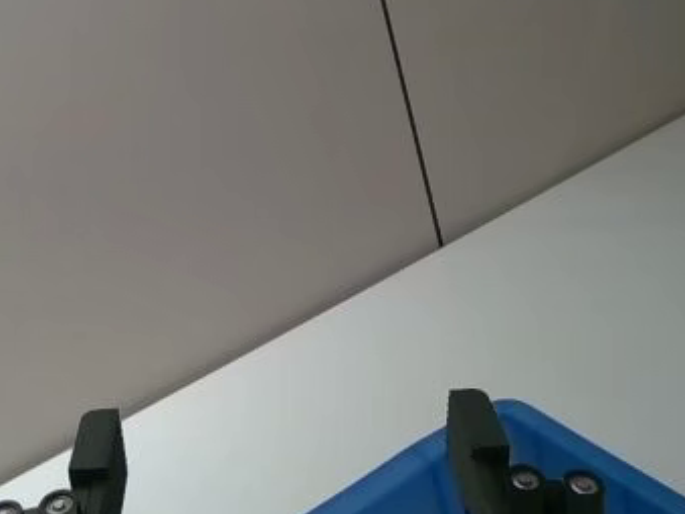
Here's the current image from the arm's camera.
1. What depth would a depth sensor at the camera report for the spot at 607,377? (in cm)
around 48.6 centimetres
2. How far away does the spot at 647,274 sit from the point where this was shot? (in cm)
around 57.4 centimetres
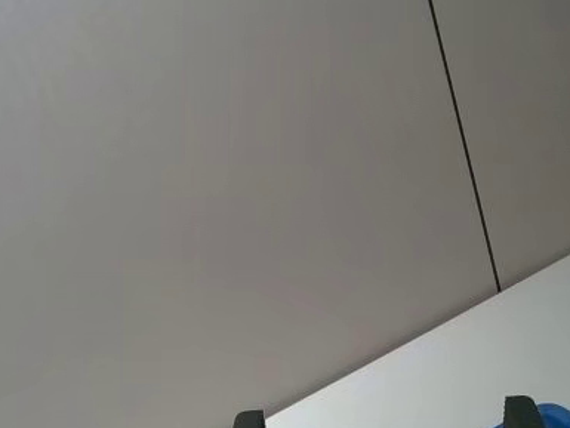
3. What depth would a depth sensor at the camera report for the spot at 470,329? (in cm)
around 57.4 centimetres
4. How far away does the spot at 117,302 sit from the point where this was shot? (in cm)
around 47.8 centimetres
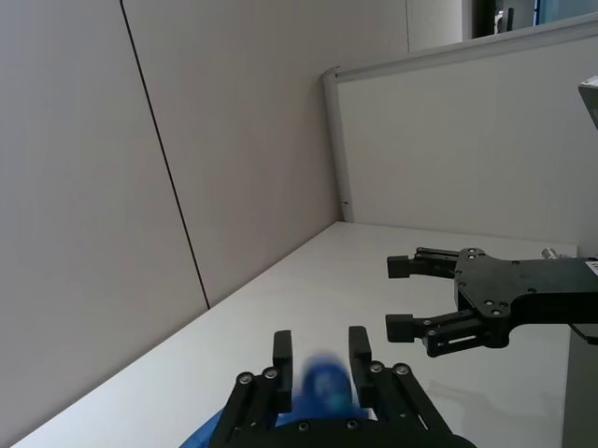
5. What depth would a depth sensor at the camera report for the spot at 382,216? (in cm)
around 82.3 centimetres
6. How far away does the spot at 384,110 sit from the point where this was shot? (in cm)
around 73.0 centimetres
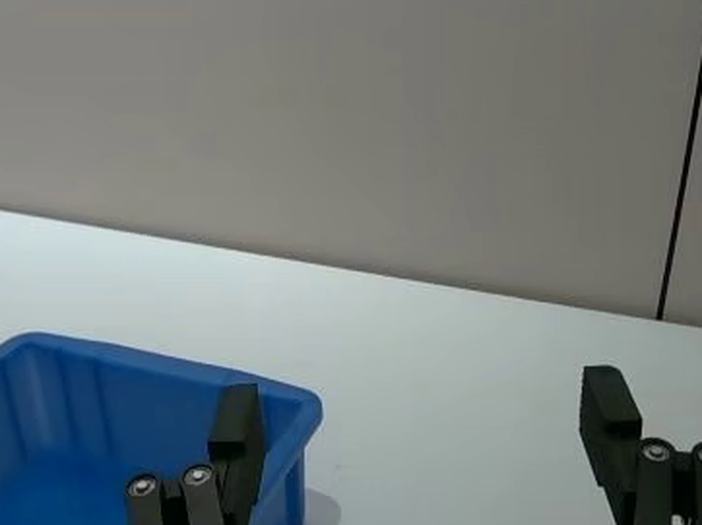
7. What depth would a depth sensor at the camera report for the spot at 202,448? (in cm)
around 40.3 centimetres
8. How far away does the spot at 344,142 sit from the point where this was shot? (in cm)
around 57.8 centimetres
